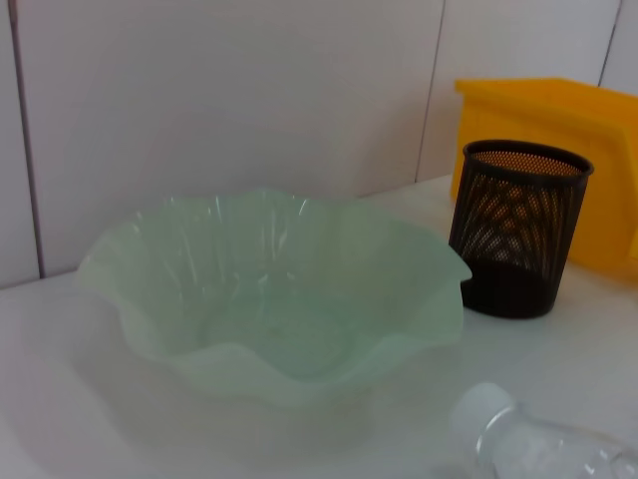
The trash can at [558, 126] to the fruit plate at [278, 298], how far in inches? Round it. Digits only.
10
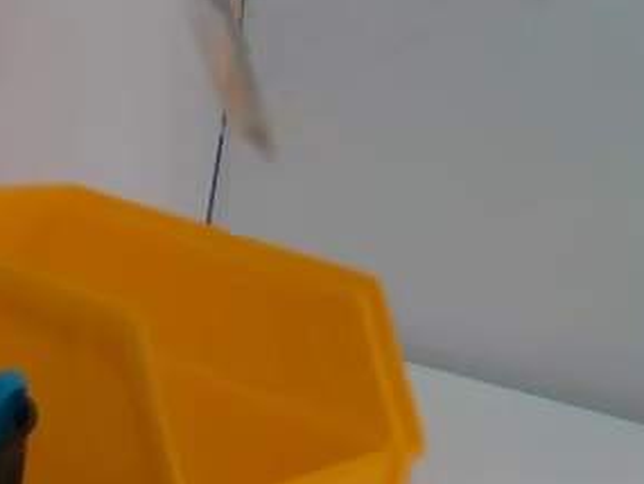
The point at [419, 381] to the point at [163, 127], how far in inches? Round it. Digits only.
9
